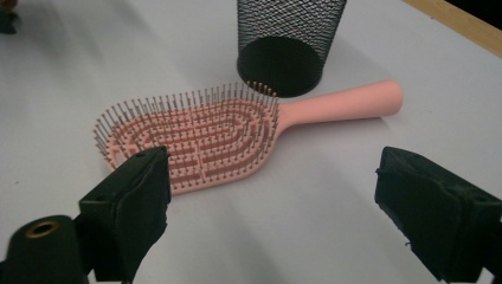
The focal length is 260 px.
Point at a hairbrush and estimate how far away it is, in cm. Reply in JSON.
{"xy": [218, 126], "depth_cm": 19.3}
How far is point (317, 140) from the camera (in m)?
0.203
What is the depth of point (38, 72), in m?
0.231
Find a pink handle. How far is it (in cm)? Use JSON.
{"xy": [369, 101], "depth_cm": 19.7}
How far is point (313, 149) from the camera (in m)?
0.198
